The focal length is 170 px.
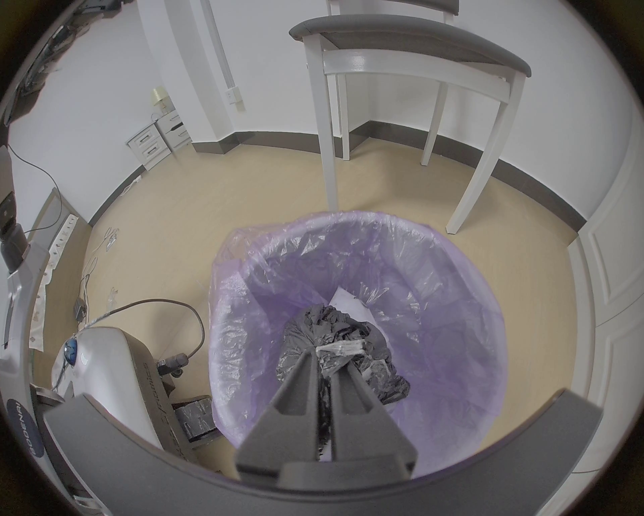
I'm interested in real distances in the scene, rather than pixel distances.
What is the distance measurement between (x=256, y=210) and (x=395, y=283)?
518mm

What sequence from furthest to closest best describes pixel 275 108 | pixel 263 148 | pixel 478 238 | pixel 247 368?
pixel 263 148 > pixel 275 108 > pixel 478 238 > pixel 247 368

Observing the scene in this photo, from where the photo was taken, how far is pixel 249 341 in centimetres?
12.4

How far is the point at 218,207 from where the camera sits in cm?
60.8

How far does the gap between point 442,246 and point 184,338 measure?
54.4cm

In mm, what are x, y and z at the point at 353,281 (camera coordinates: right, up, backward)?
(39, -28, -210)

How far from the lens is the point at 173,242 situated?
545mm

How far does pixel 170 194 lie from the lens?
0.786m

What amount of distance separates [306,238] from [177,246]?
63.9cm

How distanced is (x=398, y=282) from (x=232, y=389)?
18.2cm

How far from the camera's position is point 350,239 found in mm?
171

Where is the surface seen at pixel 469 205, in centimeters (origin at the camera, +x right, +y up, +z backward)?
(35.1, 12.5, -32.5)

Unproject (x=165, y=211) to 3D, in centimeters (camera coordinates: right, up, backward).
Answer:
(-80.8, 24.2, -69.1)

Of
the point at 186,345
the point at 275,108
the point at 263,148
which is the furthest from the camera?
the point at 263,148

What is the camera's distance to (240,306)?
0.421 ft

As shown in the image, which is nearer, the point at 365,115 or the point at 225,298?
the point at 225,298

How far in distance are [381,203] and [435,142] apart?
49.9 cm

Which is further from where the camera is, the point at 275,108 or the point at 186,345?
the point at 275,108

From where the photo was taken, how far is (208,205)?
0.630 meters

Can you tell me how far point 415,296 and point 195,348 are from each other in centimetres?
46.9

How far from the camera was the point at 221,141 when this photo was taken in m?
0.877

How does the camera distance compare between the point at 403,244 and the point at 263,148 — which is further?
the point at 263,148

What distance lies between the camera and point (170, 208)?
2.291 ft
